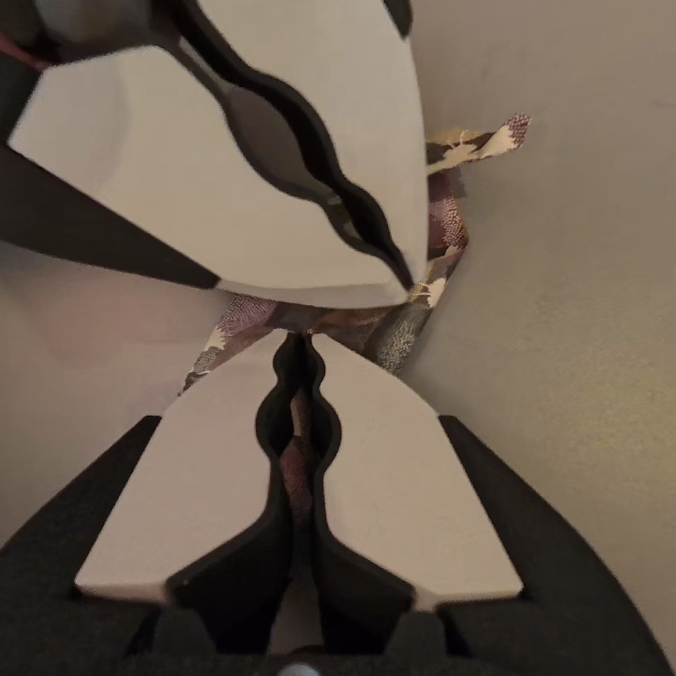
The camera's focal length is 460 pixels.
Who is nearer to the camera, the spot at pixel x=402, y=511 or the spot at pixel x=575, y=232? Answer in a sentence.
The closer one is the spot at pixel x=402, y=511.

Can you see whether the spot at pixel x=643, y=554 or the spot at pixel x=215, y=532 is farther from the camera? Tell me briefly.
The spot at pixel x=643, y=554.

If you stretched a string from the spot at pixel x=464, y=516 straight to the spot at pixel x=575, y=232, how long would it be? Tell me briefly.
~102 millimeters

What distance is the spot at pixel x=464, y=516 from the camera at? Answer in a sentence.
It's roughly 73 millimeters from the lens.

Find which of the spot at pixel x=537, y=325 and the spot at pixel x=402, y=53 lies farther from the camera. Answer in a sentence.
The spot at pixel x=537, y=325, it's more distant.

